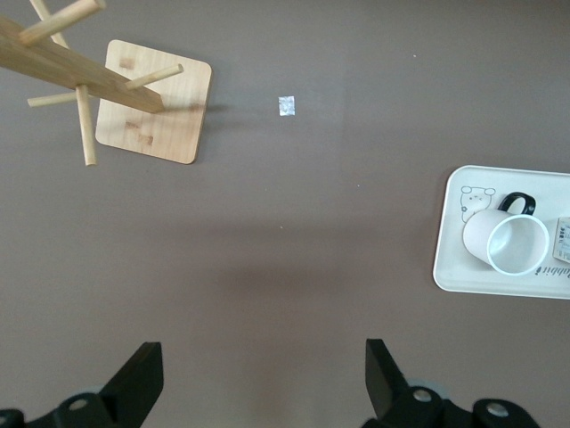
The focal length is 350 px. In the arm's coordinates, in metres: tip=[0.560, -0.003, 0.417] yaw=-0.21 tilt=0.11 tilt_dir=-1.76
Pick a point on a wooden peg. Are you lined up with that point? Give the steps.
Wooden peg: at (82, 91)
Spot straight below the gripper: (281, 205)
Gap right in the image ≈ -0.188 m
Gap up in the image ≈ 0.153 m
Image right, in the arm's axes = (cos(yaw), sin(yaw)) = (cos(-0.21), sin(-0.21)) = (0.978, -0.208)
Image up, in the arm's axes = (-sin(yaw), cos(yaw)) = (0.208, 0.978)
Move = gap right × image right + gap up × image up = -0.188 × (0.978, -0.208) + 0.153 × (0.208, 0.978) = (-0.152, 0.189) m
Target = tip + move = (0.560, -0.003) + (-0.152, 0.189) = (0.408, 0.186) m
Length of the move = √((-0.152)² + 0.189²) = 0.243 m
Lined up (within 0.02 m)? 0.243 ≥ 0.02, so no
